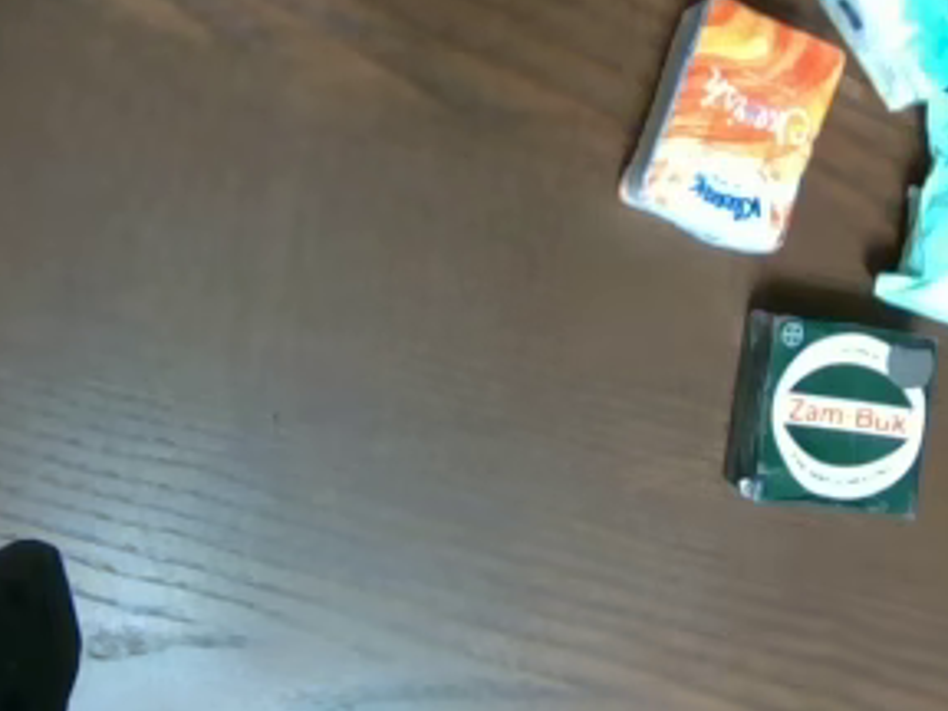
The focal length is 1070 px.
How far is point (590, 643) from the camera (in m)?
0.36
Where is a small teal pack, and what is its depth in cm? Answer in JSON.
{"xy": [933, 8], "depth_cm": 36.7}
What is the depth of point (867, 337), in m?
0.36
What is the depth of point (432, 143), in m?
0.36
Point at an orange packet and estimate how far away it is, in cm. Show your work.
Position in the image: (748, 87)
Edge pixels: (693, 233), (773, 21)
Size in pixels = sqrt((773 - 693)**2 + (233 - 21)**2) = 227 px
Real size ~ 7.5 cm
Depth = focal length * real size / size in pixels = 1070 * 7.5 / 227 = 35.4 cm
